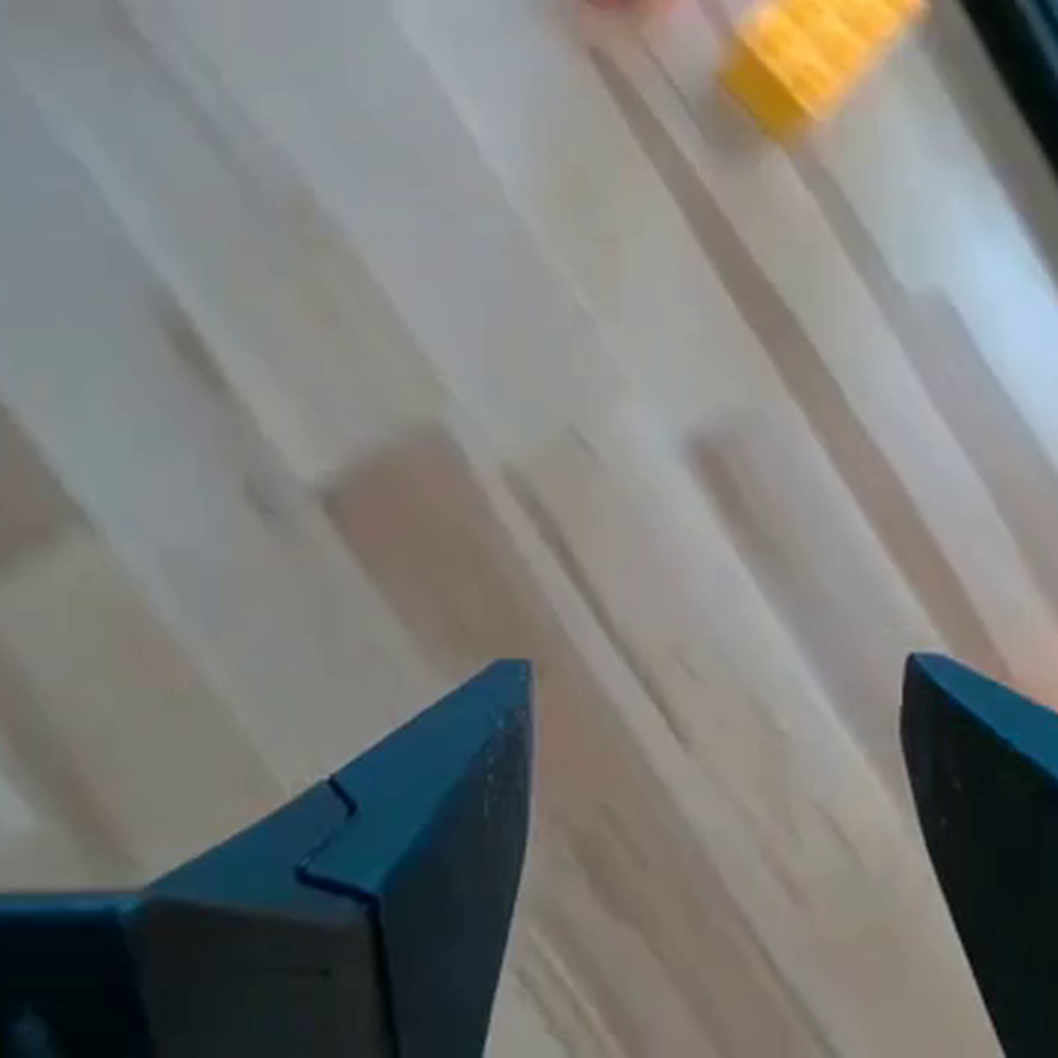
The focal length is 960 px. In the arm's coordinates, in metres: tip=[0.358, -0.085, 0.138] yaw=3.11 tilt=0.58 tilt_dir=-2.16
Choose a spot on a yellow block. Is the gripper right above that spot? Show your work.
Yellow block: pixel (812, 42)
Where the gripper would land: (490, 668)
Error right in the picture ≈ 0.089 m
Error up in the picture ≈ 0.187 m
Picture right, in the arm's axes = (cos(yaw), sin(yaw)) = (cos(3.11), sin(3.11)) = (-1.000, 0.032)
Picture up, in the arm's axes = (-sin(yaw), cos(yaw)) = (-0.032, -1.000)
Move = error right × picture right + error up × picture up = 0.089 × (-1.000, 0.032) + 0.187 × (-0.032, -1.000) = (-0.095, -0.184) m
Goal = tip + move = (0.358, -0.085) + (-0.095, -0.184) = (0.263, -0.269) m
Distance to move = √((-0.095)² + (-0.184)²) = 0.207 m
Lined up (within 0.02 m)? 0.207 ≥ 0.02, so no
